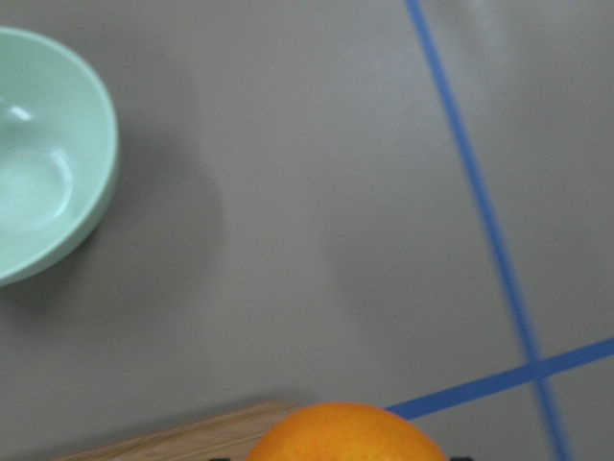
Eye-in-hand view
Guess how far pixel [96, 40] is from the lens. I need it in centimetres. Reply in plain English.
Its depth is about 28.9 centimetres.
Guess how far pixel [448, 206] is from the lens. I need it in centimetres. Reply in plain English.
Its depth is about 28.4 centimetres.
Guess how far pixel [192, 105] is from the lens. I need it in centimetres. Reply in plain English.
Its depth is about 28.4 centimetres.
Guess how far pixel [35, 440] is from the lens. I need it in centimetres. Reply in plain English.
Its depth is about 22.3 centimetres.
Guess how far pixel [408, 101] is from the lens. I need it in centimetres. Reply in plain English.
Its depth is about 30.3 centimetres.
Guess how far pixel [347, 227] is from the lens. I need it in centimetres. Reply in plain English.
Its depth is about 27.2 centimetres.
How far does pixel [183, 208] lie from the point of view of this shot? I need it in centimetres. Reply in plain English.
Roughly 26.4 centimetres from the viewpoint.
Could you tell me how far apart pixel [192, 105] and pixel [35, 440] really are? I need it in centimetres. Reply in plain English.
It comes to 20.5 centimetres.
